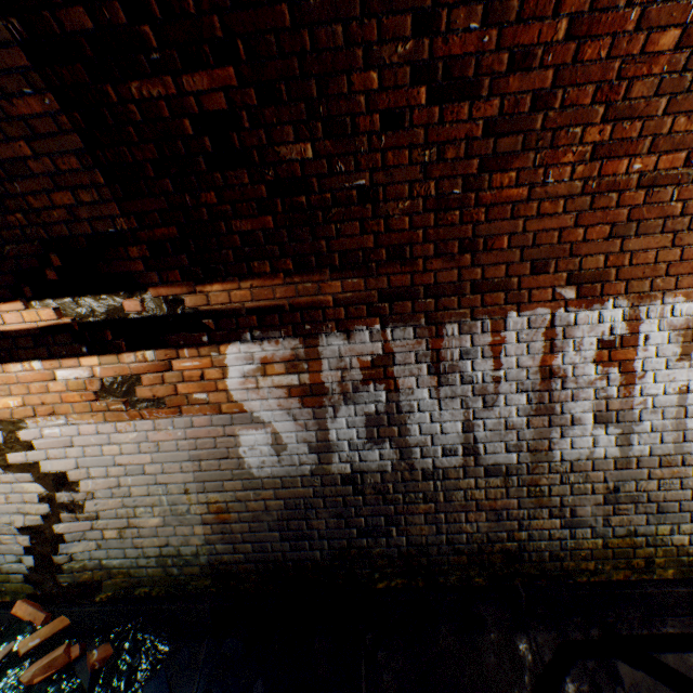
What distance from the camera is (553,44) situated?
164 centimetres

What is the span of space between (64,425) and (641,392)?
4357mm

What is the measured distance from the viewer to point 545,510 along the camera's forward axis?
265 centimetres

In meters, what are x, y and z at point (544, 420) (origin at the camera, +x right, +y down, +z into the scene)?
(1.45, 0.54, 2.54)

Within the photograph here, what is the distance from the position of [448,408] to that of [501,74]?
1998 millimetres

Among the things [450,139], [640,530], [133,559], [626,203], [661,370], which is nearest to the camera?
[450,139]

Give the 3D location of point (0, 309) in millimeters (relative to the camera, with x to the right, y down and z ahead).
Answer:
(-2514, -271, 2518)

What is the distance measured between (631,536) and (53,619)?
187 inches

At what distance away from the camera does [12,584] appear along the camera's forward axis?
303 centimetres

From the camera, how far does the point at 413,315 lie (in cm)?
242

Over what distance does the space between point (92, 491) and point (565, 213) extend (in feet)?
13.1

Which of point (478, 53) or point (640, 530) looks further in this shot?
point (640, 530)

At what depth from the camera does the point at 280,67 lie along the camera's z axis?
1.68 meters

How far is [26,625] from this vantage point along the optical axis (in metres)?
2.81

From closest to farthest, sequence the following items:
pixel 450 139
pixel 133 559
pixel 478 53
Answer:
pixel 478 53 → pixel 450 139 → pixel 133 559

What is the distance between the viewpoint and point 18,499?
2896 millimetres

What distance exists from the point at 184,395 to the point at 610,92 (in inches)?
126

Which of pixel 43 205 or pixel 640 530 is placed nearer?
pixel 43 205

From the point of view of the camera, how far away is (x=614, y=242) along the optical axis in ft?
7.27

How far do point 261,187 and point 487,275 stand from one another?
1552 millimetres

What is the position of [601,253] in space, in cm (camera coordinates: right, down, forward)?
(165, -60, 225)

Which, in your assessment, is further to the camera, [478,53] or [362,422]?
[362,422]

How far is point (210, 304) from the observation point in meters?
2.46
